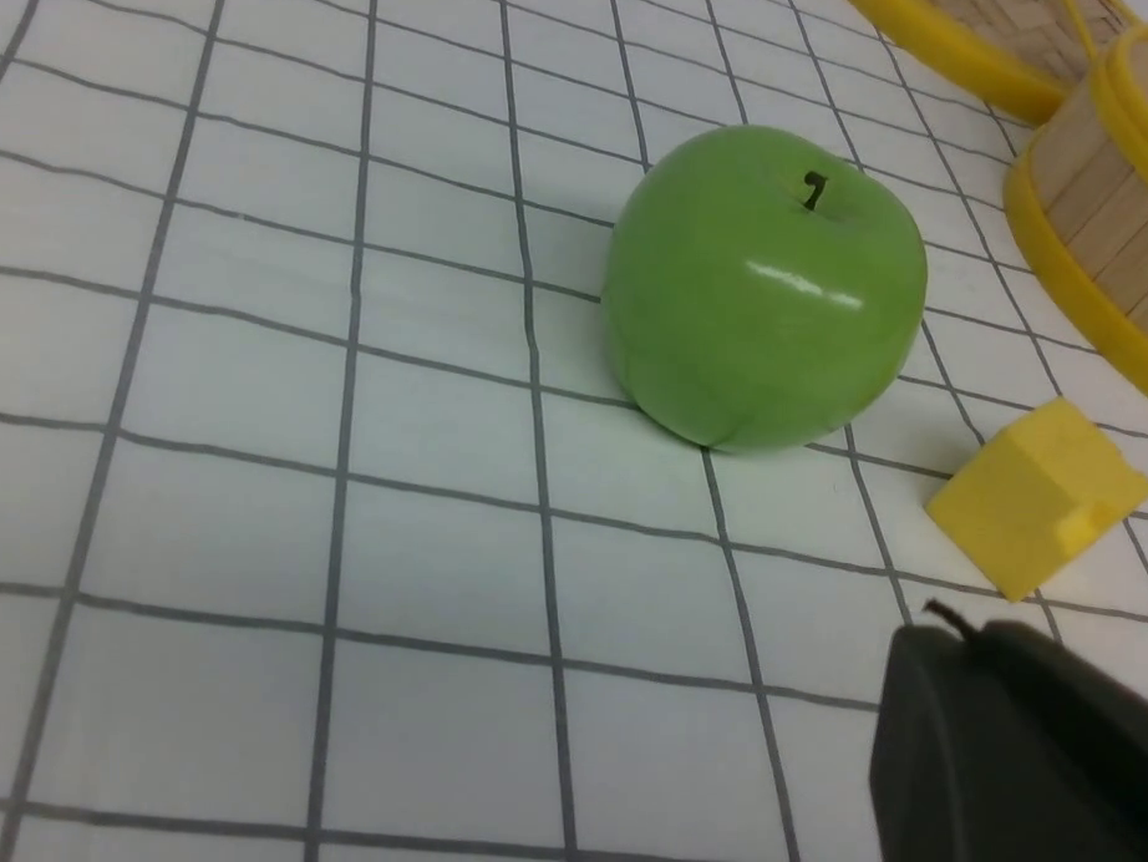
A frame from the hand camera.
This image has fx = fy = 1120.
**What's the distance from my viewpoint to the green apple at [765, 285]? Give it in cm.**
approximately 24.0 centimeters

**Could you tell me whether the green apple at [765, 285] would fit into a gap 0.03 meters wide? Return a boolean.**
false

